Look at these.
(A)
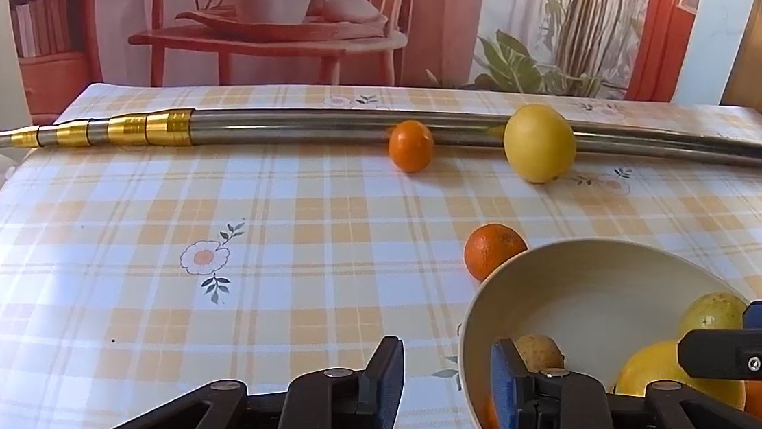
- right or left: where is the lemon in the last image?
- Right.
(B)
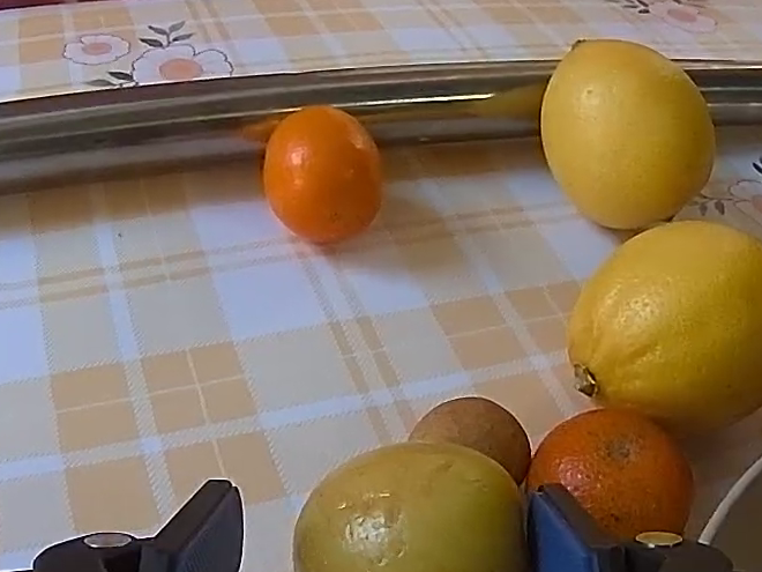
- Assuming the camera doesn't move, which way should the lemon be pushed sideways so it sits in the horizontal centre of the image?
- Left.
